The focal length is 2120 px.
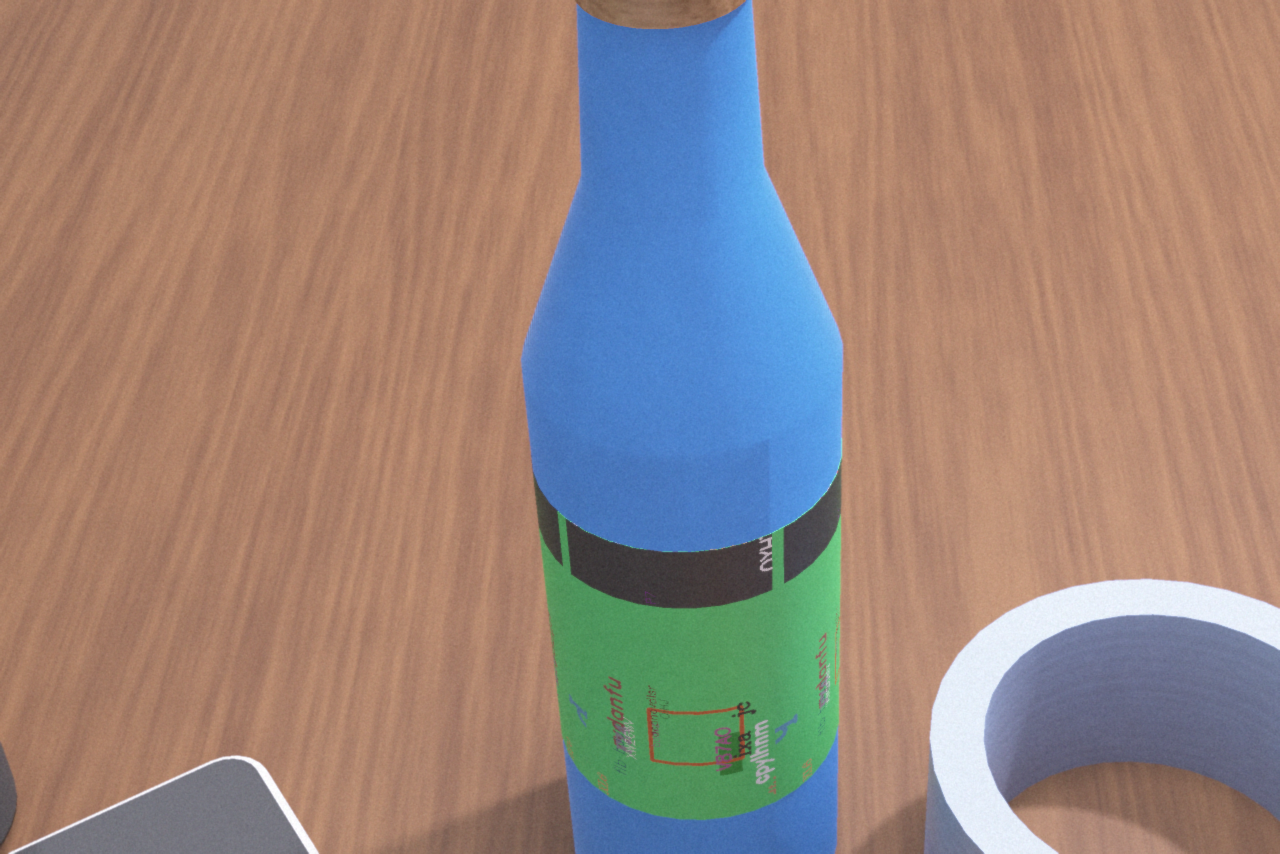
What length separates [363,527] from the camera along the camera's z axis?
570 mm

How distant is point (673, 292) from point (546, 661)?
18.6 cm

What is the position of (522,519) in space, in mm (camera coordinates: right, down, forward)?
(-31, 25, 569)

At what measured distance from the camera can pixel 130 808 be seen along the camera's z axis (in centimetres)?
48.7

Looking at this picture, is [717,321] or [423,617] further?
[423,617]

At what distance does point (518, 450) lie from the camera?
1.939ft

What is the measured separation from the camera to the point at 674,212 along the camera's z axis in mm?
357

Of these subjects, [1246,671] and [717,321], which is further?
[1246,671]

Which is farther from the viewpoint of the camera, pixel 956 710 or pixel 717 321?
pixel 956 710

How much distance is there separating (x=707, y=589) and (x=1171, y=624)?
0.126 metres

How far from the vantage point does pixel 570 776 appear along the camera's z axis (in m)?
0.456

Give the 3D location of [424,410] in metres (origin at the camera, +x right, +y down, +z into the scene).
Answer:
(-0.062, -0.005, 0.607)

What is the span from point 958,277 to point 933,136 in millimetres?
80

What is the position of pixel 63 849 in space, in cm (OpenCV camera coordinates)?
(-13.0, 9.5, 47.9)

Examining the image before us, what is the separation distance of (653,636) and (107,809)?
0.158 metres

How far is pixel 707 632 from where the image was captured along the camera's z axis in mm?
401

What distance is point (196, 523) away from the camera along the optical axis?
574 millimetres

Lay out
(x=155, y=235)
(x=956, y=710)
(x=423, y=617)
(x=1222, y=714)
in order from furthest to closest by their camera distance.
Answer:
(x=155, y=235) > (x=423, y=617) > (x=1222, y=714) > (x=956, y=710)

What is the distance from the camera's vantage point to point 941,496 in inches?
22.33

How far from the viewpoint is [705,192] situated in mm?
356

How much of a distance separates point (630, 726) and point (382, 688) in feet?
0.390

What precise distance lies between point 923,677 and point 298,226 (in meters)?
0.275

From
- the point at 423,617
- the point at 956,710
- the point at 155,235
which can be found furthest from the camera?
the point at 155,235
